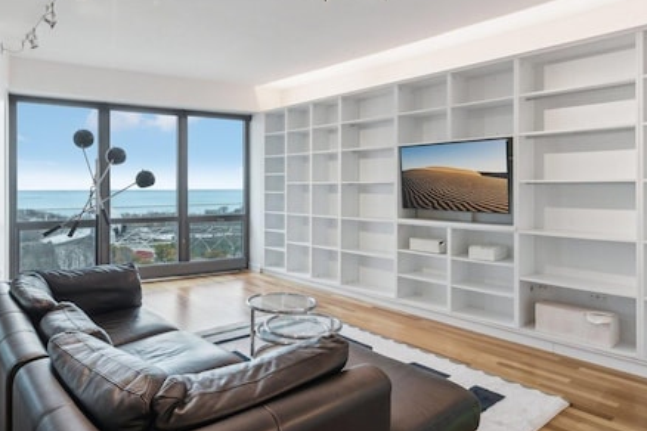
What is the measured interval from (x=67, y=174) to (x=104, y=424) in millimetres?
5058

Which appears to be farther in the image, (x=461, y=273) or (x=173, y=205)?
(x=173, y=205)

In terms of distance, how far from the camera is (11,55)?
474 centimetres

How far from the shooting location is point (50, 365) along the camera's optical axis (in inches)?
60.9

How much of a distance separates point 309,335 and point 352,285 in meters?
2.53

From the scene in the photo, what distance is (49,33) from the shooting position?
4.10 meters

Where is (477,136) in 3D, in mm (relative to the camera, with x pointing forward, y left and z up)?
(4477, -1451, 756)

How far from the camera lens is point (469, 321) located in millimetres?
4282

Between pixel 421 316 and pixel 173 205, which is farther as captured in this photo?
pixel 173 205

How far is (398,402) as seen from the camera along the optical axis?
1.96m

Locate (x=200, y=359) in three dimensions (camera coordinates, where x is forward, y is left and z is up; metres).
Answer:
(2.38, 0.63, -0.72)

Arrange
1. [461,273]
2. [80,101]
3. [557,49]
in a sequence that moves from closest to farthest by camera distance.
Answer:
[557,49]
[461,273]
[80,101]

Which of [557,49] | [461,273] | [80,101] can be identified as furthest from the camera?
[80,101]

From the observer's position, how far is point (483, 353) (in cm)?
370

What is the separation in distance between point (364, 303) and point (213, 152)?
312cm

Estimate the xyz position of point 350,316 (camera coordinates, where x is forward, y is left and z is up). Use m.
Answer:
(4.64, -0.26, -0.98)

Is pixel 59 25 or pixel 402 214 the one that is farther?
pixel 402 214

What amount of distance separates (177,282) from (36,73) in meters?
2.98

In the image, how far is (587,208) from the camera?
3.85 m

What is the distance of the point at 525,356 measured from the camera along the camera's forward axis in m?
3.65

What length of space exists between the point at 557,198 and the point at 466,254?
3.00 ft

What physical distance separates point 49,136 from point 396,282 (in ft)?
14.3

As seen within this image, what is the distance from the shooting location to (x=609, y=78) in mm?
3650
